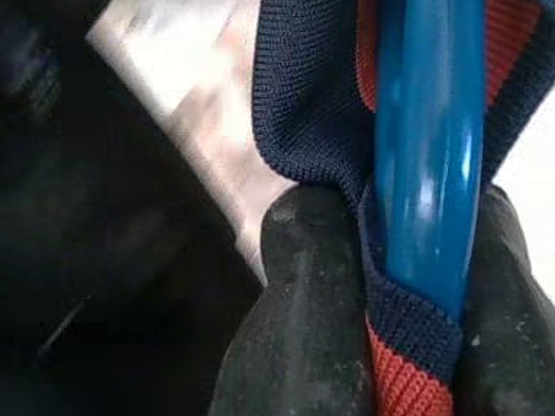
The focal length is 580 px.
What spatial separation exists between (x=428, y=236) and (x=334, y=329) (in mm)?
14

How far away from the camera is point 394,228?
0.197 feet

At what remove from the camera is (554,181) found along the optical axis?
796 millimetres

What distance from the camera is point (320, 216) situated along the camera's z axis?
0.080m

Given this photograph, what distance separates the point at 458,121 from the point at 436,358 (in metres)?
0.024

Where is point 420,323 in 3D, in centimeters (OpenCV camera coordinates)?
(1.4, 1.1, 5.7)

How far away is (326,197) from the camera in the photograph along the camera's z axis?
85 millimetres

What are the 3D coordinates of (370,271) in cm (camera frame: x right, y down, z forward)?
(1.0, 0.7, 6.2)

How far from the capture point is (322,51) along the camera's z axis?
81 mm

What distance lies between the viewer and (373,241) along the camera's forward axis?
2.53 inches

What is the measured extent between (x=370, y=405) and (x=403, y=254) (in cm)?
1.5

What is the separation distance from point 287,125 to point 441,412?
0.153ft

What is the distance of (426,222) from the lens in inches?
2.27

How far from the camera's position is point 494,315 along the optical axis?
0.194 ft

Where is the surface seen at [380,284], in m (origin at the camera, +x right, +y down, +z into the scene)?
(0.011, 0.008, 0.059)

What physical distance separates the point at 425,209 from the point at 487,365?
1.6 cm

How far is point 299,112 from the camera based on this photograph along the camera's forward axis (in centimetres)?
8.6

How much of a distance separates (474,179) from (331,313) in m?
0.021
